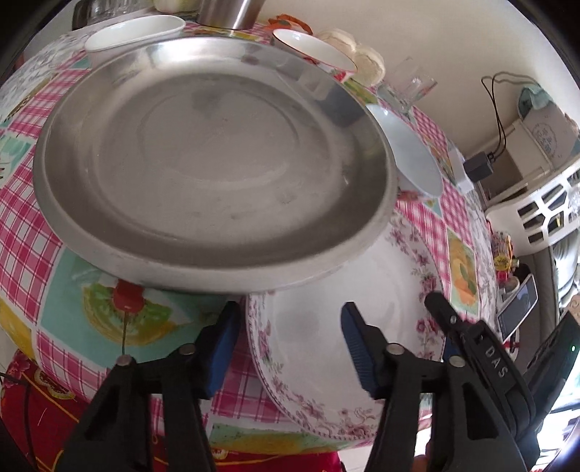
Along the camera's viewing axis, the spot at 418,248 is 18.3 centimetres out.
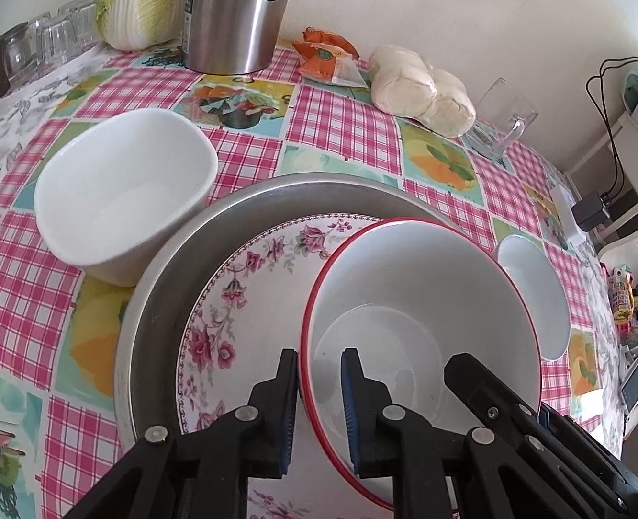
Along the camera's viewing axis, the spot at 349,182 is 17.7 centimetres out.
